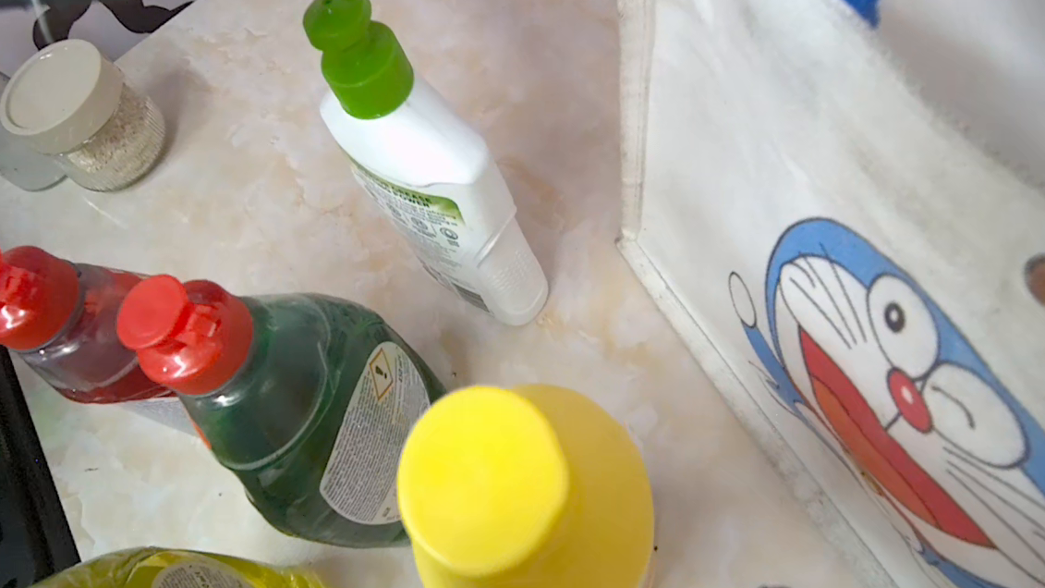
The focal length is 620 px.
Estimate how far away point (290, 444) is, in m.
0.206
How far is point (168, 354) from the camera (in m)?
0.173
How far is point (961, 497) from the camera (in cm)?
17.6
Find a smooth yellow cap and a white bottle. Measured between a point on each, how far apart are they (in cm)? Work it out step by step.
Smooth yellow cap: at (483, 459), depth ≈ 10.0 cm
White bottle: at (422, 159), depth ≈ 24.6 cm
Difference in the image plane ≈ 7.8 cm
Depth difference = 24.6 - 10.0 = 14.6 cm
Distance = √(difference in the image plane² + depth difference²) = √(7.8² + 14.6²) = 16.6 cm
